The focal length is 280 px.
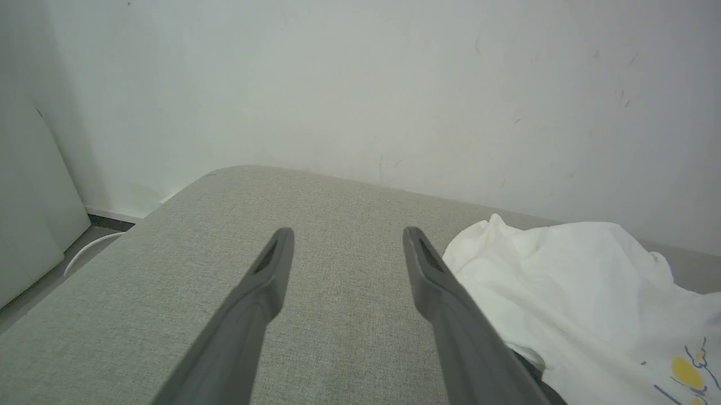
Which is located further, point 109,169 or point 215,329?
point 109,169

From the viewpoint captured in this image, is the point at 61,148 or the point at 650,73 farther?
the point at 61,148

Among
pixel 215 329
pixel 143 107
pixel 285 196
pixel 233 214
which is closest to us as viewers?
pixel 215 329

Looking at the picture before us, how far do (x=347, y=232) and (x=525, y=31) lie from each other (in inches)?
17.36

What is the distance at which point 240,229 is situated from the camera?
308 mm

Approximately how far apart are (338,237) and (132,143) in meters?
0.634

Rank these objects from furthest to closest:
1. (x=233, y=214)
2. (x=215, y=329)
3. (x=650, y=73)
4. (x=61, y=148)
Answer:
(x=61, y=148), (x=650, y=73), (x=233, y=214), (x=215, y=329)

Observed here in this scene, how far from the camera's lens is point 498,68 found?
0.473 meters

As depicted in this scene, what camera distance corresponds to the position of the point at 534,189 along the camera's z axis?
58.1 centimetres

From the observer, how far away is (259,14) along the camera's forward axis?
475 mm

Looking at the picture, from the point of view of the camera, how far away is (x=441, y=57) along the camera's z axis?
0.476 meters

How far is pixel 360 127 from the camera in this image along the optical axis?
560 mm

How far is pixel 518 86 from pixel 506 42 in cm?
8.0

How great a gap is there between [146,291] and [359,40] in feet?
1.541

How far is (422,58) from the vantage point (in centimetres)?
48.2

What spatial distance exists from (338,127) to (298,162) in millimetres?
124

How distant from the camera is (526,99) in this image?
0.493 m

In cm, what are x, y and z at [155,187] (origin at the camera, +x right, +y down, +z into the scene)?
(-52.1, -2.6, 70.2)

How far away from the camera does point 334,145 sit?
0.586 metres

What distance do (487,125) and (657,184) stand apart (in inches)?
15.28

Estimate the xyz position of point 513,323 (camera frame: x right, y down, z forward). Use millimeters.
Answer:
(113, 92, 198)

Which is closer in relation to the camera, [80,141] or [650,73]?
[650,73]

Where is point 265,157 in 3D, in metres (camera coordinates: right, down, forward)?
(-0.209, -0.088, 0.620)
